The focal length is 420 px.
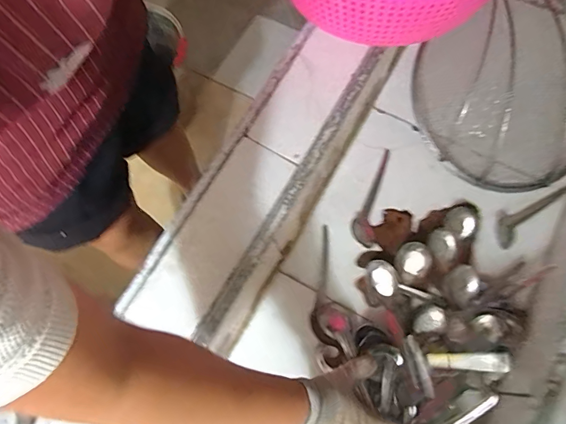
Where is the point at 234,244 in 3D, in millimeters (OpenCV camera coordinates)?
(-58, 39, 502)

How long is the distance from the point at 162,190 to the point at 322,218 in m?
0.673

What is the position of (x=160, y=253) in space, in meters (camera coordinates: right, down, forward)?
(-0.140, 0.047, 0.477)

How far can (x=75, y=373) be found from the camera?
0.819 feet

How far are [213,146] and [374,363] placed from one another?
95.5 cm

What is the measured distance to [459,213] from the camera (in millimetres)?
566

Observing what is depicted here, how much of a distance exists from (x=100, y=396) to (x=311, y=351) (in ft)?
1.081

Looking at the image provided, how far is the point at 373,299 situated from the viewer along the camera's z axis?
565mm

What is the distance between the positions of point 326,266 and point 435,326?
0.521 feet

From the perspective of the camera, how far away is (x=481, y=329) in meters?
0.539

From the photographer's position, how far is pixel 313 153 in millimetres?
525

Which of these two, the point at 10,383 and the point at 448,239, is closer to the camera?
the point at 10,383

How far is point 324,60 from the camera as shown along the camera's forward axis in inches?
21.88

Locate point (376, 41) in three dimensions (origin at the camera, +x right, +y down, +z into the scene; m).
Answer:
(0.118, -0.215, 0.528)

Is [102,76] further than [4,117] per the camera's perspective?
Yes

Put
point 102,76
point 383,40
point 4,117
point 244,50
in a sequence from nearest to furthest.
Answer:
point 4,117
point 102,76
point 383,40
point 244,50

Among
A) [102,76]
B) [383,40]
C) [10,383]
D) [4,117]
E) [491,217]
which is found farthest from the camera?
[491,217]

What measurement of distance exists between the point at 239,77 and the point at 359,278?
0.969m

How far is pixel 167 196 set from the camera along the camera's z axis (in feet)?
3.813

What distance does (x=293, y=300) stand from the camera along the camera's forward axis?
1.876ft

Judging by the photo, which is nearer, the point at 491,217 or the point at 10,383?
the point at 10,383

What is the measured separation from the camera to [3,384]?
0.667 feet

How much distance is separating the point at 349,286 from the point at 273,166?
0.646ft
